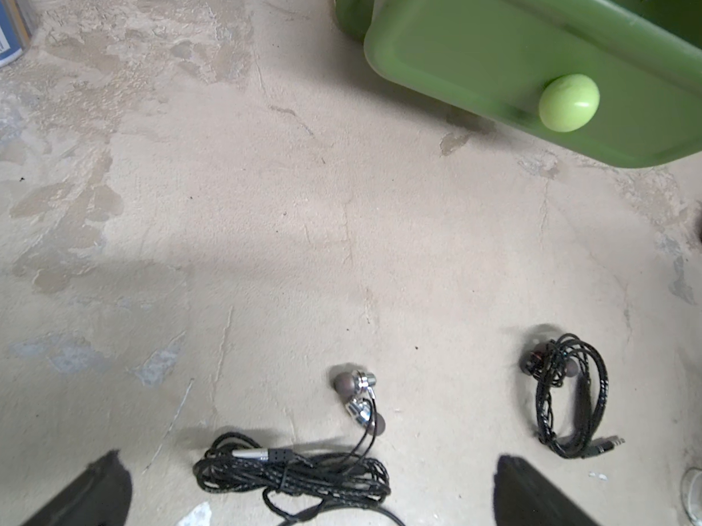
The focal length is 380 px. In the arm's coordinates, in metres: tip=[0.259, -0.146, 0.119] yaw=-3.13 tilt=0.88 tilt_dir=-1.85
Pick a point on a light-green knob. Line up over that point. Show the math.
Light-green knob: pixel (567, 102)
Where the gripper would land: (251, 447)
Offset right in the image ≈ 0.116 m
Offset up in the image ≈ 0.135 m
Image right, in the arm's axes = (cos(yaw), sin(yaw)) = (cos(-3.13), sin(-3.13)) = (-1.000, -0.012)
Image up, in the arm's axes = (-sin(yaw), cos(yaw)) = (0.012, -1.000)
Move = offset right * image right + offset up * image up = 0.116 * (-1.000, -0.012) + 0.135 * (0.012, -1.000) = (-0.114, -0.136) m
Goal = tip + move = (0.259, -0.146) + (-0.114, -0.136) = (0.145, -0.282) m
Distance to move = sqrt((-0.114)^2 + (-0.136)^2) = 0.177 m
Lined up before the move (within 0.02 m)? 0.177 >= 0.02, so no
